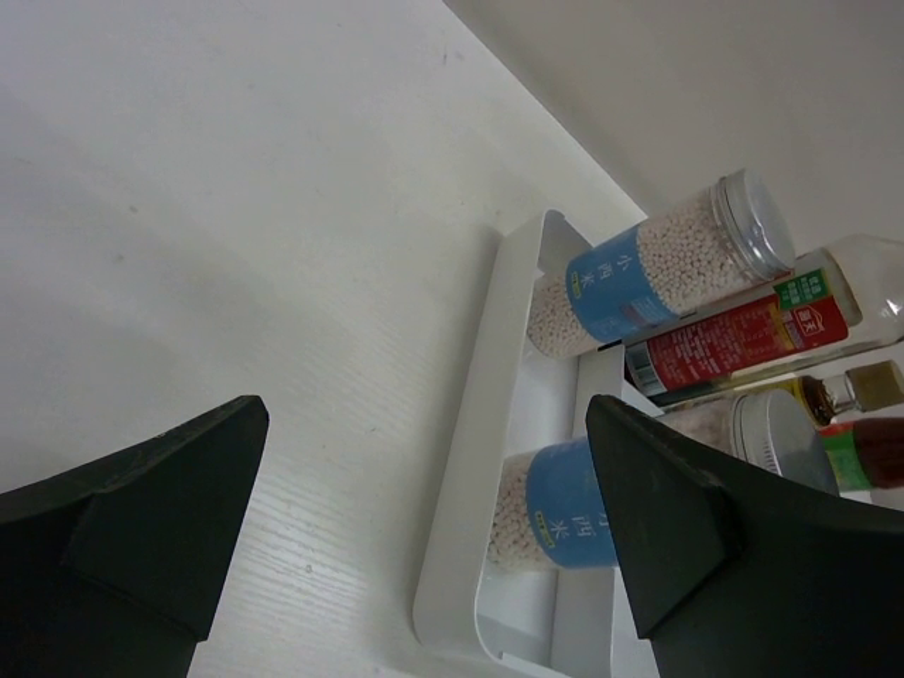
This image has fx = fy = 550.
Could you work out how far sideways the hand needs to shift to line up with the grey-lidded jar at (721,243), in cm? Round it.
15 centimetres to the right.
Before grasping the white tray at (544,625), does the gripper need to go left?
No.
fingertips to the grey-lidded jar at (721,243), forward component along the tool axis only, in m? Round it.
0.13 metres.
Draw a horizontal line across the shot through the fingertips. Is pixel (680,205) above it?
Yes.
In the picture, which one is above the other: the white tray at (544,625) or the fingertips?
The fingertips.
